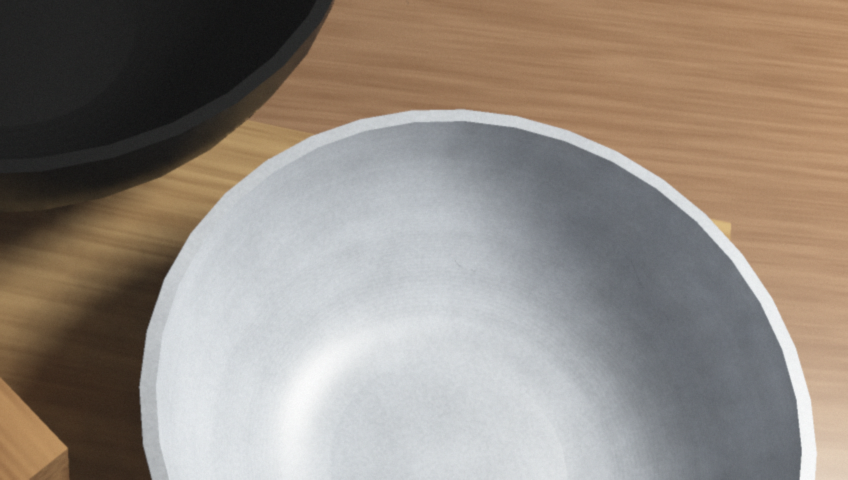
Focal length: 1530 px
Operator: What's the range from the camera to the point at column 317, row 303 in cm?
Robot: about 34.1 cm
Operator: Checking: how far is the point at column 23, row 344 from my camera right now in cm?
Robot: about 33.5 cm
Operator: Is it more than 20 cm from the camera to the point at column 40, row 18? Reply YES or NO.
Robot: YES
Operator: Where along the depth axis is the point at column 147, row 39, counting from the camera in cm?
Robot: about 37.6 cm
Operator: The point at column 23, row 344 from the point at column 578, row 34, distance in cm?
Robot: about 16.7 cm
